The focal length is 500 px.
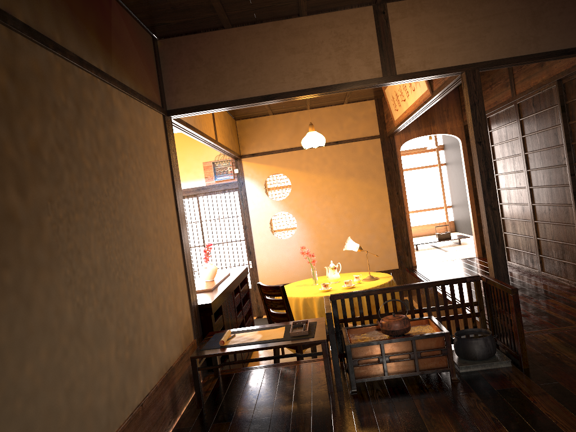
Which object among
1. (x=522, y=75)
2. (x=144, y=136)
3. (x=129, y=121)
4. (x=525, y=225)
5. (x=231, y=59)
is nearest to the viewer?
(x=129, y=121)

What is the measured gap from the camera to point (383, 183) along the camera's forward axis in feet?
24.9

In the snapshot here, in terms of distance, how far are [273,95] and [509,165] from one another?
12.0 feet

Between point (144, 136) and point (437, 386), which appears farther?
point (144, 136)

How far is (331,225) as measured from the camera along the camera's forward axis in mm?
7619

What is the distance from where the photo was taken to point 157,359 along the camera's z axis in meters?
2.88

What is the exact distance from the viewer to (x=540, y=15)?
3662 millimetres

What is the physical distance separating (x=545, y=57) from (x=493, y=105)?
2.70 meters

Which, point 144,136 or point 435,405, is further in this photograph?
point 144,136

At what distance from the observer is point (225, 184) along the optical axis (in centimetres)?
769

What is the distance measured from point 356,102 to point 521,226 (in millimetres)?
2990

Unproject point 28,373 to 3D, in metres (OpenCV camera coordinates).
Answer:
(-0.86, 0.57, 1.66)

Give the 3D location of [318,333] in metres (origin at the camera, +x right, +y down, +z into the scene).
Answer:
(0.20, 0.87, 3.30)

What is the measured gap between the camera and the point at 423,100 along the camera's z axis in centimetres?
495

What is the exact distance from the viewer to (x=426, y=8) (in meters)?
3.70

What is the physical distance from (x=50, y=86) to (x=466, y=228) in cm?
1002

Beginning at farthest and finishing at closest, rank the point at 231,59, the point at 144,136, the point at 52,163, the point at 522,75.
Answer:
the point at 522,75, the point at 231,59, the point at 144,136, the point at 52,163

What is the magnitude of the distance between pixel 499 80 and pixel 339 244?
3191 millimetres

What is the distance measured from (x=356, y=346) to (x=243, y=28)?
2.43 m

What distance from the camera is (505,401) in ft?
8.78

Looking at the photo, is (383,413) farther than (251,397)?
No

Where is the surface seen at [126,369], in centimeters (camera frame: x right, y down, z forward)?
(-79, 82, 244)

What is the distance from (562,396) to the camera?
8.65 ft
